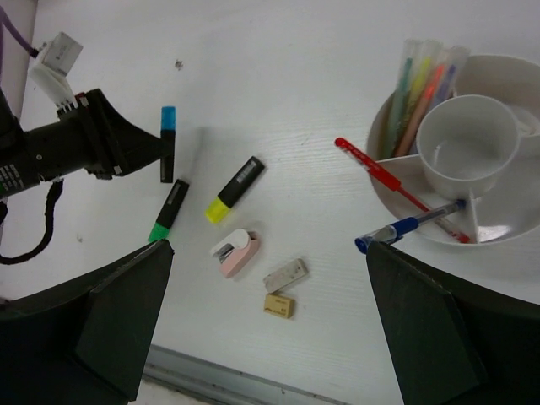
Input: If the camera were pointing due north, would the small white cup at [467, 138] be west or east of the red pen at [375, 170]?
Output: east
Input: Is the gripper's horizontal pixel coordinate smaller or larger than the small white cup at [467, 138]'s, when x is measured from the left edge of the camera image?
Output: smaller
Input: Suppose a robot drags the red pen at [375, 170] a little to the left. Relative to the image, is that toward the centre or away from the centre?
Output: toward the centre
